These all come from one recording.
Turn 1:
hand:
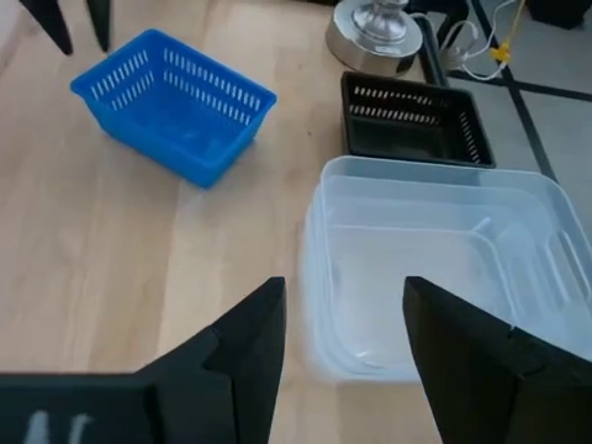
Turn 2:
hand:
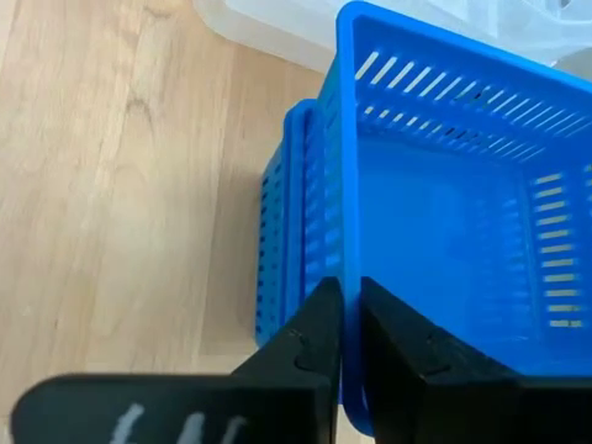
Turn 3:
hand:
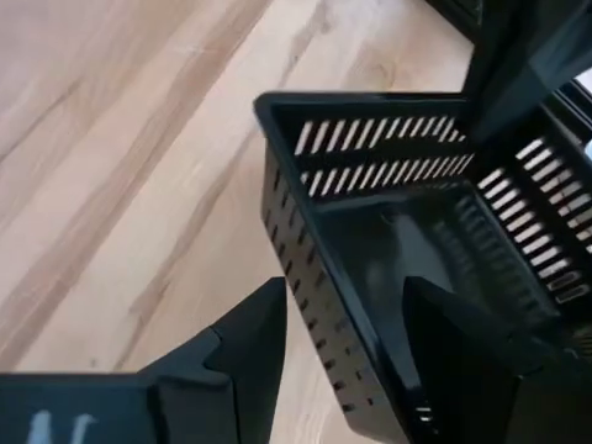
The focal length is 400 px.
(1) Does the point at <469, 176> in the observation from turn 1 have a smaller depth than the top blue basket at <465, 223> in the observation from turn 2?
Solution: no
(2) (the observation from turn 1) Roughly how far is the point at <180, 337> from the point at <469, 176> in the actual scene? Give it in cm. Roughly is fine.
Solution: about 25 cm
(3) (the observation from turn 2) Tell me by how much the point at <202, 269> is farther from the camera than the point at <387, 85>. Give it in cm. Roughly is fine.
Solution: about 3 cm
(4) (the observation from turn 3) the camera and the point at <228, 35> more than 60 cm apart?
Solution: no
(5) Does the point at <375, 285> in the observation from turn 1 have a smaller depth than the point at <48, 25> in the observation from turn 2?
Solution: no
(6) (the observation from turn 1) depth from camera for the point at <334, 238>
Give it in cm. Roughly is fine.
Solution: about 37 cm
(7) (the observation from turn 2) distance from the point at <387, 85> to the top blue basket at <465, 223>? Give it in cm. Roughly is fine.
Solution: about 8 cm
